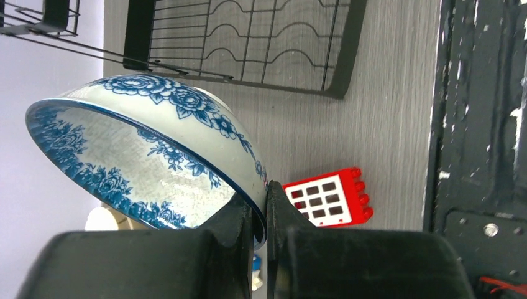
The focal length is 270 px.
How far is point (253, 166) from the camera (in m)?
0.114
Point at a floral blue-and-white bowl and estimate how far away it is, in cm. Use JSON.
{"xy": [176, 183], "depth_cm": 18.2}
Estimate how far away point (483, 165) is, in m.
0.262
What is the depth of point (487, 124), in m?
0.259
